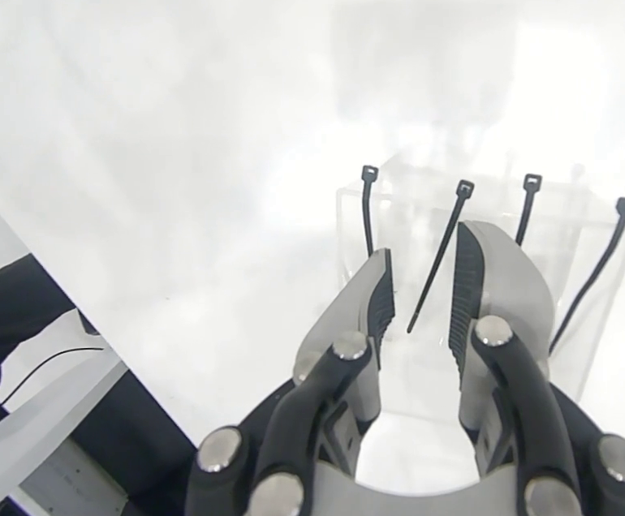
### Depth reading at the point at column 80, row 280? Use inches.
10.3 inches

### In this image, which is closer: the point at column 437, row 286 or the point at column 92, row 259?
The point at column 437, row 286

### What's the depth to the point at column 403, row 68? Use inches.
5.3 inches

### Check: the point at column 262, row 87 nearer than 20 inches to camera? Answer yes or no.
Yes

